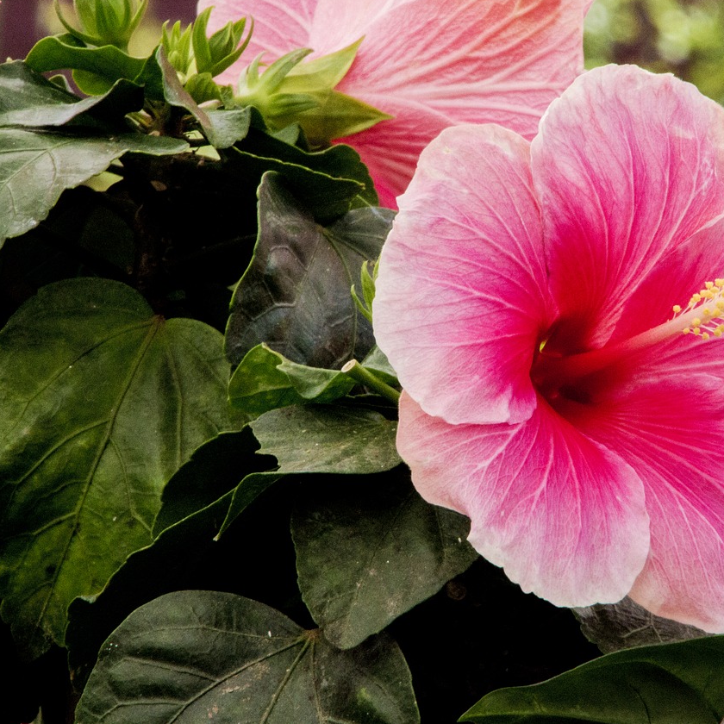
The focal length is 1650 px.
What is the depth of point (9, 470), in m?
0.366
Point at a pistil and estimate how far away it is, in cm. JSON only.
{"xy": [693, 320], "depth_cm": 36.6}
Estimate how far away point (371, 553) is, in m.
0.346
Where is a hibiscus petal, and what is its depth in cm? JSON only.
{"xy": [466, 280], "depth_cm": 34.2}
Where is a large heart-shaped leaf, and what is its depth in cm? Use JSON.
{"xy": [84, 441], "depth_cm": 37.6}
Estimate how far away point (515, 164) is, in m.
0.354
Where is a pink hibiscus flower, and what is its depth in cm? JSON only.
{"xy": [612, 352], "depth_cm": 37.8}
